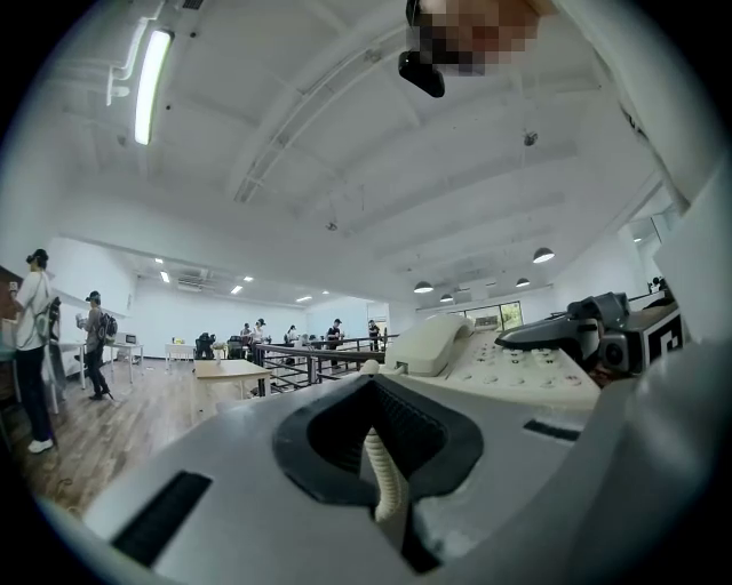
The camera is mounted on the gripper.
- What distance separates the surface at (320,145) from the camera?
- The depth is 2.0 m.
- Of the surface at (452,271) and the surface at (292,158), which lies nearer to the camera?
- The surface at (292,158) is nearer the lens.
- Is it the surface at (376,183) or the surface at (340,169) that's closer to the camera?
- Closer: the surface at (340,169)
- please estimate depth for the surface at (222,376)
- Around 1.3 m.
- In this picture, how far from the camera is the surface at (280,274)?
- Looks like 3.2 m.
